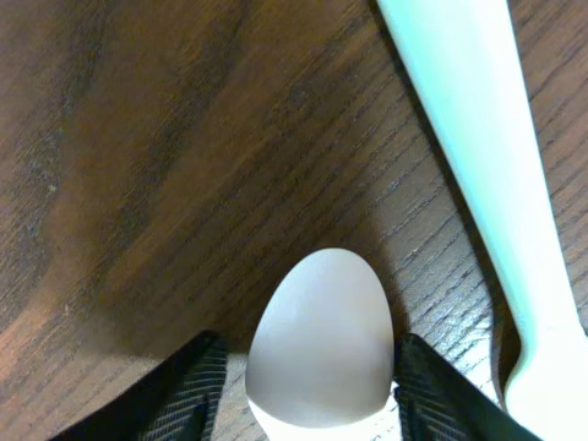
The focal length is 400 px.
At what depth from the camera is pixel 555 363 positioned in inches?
3.55

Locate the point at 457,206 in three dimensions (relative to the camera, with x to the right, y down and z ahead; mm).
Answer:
(36, -3, 87)

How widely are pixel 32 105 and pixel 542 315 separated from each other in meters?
0.123

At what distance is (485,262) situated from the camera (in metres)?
0.090

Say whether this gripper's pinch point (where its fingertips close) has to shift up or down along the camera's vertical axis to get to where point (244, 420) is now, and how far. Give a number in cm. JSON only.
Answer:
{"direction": "down", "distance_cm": 1.8}

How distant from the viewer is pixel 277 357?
3.61 inches

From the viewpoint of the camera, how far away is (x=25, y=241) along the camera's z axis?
9.8cm

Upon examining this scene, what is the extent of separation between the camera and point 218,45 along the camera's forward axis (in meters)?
0.083

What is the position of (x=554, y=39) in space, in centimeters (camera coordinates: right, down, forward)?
(5.2, -3.6, 7.7)

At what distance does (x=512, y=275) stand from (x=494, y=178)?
0.023 m

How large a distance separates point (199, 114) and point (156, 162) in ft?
0.048

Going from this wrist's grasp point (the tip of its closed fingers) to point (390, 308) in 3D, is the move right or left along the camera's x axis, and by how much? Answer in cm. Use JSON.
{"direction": "right", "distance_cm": 2.0}

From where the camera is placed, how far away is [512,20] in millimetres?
77

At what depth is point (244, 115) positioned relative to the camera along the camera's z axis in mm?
86

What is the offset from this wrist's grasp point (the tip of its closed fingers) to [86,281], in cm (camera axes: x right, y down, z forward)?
(-5.4, -2.0, 0.4)

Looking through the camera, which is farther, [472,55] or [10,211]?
[10,211]

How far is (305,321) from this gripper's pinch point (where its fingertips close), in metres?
0.012

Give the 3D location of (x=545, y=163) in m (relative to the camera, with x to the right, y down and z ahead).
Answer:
(0.054, -0.012, 0.083)

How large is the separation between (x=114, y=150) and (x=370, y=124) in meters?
0.057

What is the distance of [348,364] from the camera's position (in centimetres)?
9.0

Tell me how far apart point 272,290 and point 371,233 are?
27 millimetres

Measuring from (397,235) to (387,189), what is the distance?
11 mm

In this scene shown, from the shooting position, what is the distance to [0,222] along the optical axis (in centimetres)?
9.7

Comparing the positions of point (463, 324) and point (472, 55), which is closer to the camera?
point (472, 55)
